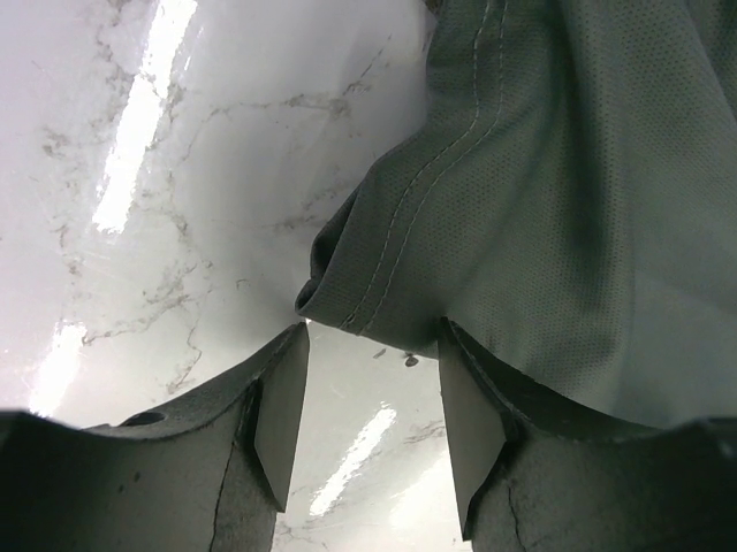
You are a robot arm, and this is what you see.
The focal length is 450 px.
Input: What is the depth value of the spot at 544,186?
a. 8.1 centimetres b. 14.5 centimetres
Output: b
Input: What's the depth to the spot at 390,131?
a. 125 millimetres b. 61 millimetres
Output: a
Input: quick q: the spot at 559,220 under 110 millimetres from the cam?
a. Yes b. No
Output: b
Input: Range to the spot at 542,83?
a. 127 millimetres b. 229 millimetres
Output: a
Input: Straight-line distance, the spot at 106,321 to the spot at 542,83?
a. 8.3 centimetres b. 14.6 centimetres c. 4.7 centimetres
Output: b
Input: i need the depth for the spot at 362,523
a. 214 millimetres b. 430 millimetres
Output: a
